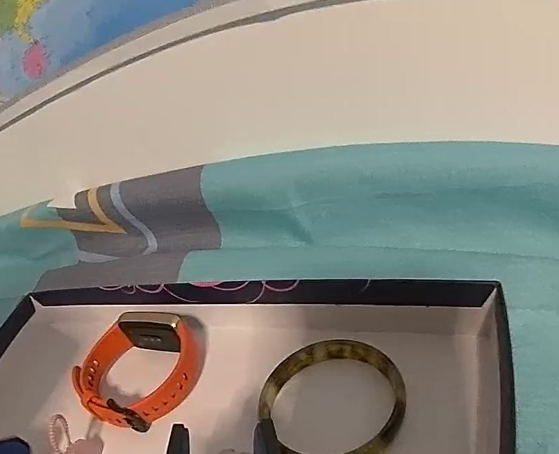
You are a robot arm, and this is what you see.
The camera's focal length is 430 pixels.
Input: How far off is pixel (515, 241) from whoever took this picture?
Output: about 232mm
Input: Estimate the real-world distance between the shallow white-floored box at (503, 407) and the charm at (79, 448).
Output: about 188mm
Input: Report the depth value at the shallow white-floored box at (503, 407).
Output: about 123mm
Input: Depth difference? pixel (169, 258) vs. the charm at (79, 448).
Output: about 139mm
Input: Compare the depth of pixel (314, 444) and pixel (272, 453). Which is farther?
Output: pixel (314, 444)
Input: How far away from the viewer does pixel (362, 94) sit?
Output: about 251mm
